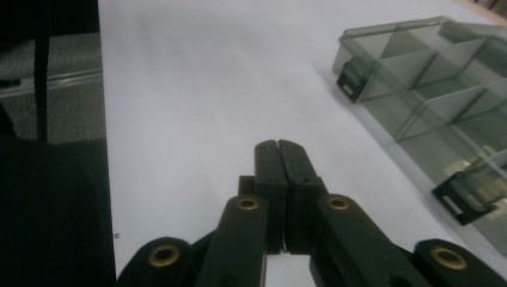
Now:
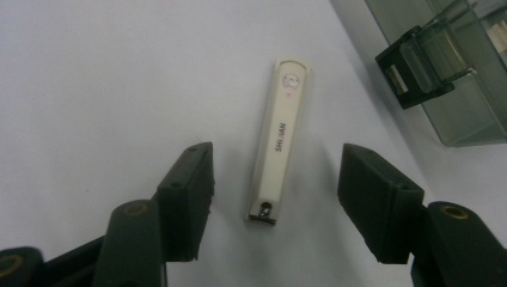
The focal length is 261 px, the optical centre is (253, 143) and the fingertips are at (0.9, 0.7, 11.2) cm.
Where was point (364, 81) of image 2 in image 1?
[426, 206]
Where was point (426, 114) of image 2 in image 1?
[479, 232]
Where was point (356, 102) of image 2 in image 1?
[425, 219]
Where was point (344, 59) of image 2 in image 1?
[409, 192]
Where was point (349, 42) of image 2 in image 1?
[409, 182]
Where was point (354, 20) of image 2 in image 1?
[408, 168]
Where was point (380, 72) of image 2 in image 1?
[436, 200]
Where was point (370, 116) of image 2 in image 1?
[438, 230]
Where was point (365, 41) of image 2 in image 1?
[419, 181]
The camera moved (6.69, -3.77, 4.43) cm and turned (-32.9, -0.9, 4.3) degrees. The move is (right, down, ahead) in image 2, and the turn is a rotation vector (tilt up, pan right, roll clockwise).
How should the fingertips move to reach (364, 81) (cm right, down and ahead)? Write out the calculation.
In image 1: (426, 206)
Lens distortion: small
With the camera's turn undone = (426, 206) rotated by (32.9, 0.9, -4.3) degrees = (439, 37)
Disparity in x = 439 - 364 = 75 px
Pixels from centre = 439 - 253 = 186 px
Depth = (focal length × move right - pixels from centre × move ahead) / disparity = (261 × 6.69 - 186 × 4.43) / 75 = (1746.09 - 823.98) / 75 = 922.11 / 75 = 12.3 cm
Right of the camera = (x - centre x) × depth / focal length = (364 - 253) × 12.3 / 261 = 5.2 cm
Down from the camera = (y - centre y) × depth / focal length = (81 - 143) × 12.3 / 261 = -2.9 cm
Offset = (right, down, depth) - fingertips = (5.2, -2.9, 12.3) - (0.9, 0.7, 11.2) = (4.3, -3.6, 1.1) cm
Between the fingers? no
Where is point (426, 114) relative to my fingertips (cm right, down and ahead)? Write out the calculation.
In image 1: (479, 232)
Lens distortion: small
With the camera's turn undone = (479, 232) rotated by (32.9, 0.9, -4.3) degrees = (485, 60)
Disparity in x = 485 - 426 = 59 px
Pixels from centre = 485 - 253 = 232 px
Depth = (focal length × move right - pixels from centre × move ahead) / disparity = (261 × 6.69 - 232 × 4.43) / 59 = (1746.09 - 1027.76) / 59 = 718.33 / 59 = 12.2 cm
Right of the camera = (x - centre x) × depth / focal length = (426 - 253) × 12.2 / 261 = 8.1 cm
Down from the camera = (y - centre y) × depth / focal length = (114 - 143) × 12.2 / 261 = -1.4 cm
Offset = (right, down, depth) - fingertips = (8.1, -1.4, 12.2) - (0.9, 0.7, 11.2) = (7.2, -2.1, 1.0) cm
Between the fingers? no
